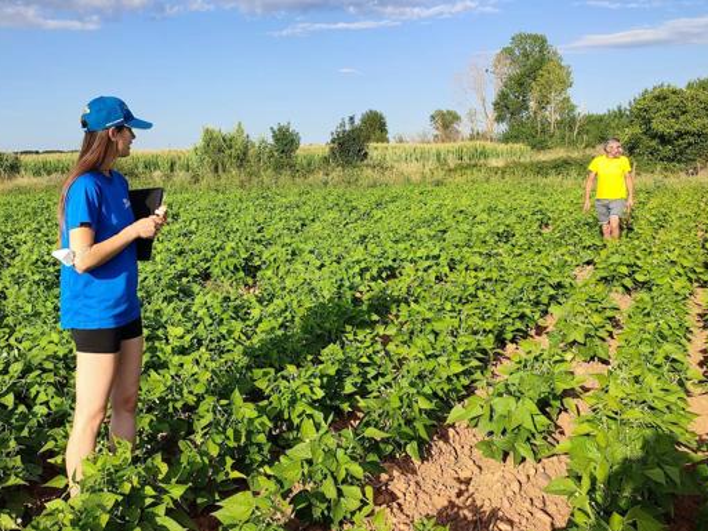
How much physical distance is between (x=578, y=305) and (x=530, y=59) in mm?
72046

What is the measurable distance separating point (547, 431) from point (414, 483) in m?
1.08

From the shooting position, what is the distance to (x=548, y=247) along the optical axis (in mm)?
8698

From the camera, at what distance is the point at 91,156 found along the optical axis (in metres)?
2.67

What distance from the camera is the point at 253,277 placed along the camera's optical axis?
29.5 feet

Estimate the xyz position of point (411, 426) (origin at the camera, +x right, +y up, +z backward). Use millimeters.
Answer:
(368, -1025, -3877)

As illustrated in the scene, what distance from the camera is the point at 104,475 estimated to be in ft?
8.03

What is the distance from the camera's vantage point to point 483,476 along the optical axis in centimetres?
376

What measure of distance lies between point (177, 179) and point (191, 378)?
23153 mm

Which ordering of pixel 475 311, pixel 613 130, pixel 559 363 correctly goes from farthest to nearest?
pixel 613 130 → pixel 475 311 → pixel 559 363

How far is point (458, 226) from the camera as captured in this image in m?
10.5

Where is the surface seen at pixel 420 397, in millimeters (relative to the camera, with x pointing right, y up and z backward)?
(403, -805, -3711)

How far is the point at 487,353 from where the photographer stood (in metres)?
5.39

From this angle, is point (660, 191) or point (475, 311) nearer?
point (475, 311)

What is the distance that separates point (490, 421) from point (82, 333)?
101 inches

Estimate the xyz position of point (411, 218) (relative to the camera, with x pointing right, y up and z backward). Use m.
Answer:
(1.12, 0.91, -11.77)

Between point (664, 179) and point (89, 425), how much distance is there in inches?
1026

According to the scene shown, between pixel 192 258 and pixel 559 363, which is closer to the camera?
pixel 559 363

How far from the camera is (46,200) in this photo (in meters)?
17.6

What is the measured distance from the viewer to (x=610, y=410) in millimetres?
3656

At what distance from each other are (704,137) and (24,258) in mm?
30880

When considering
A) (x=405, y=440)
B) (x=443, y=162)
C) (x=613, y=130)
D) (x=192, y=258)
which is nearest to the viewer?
(x=405, y=440)

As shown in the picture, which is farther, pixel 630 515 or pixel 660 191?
pixel 660 191
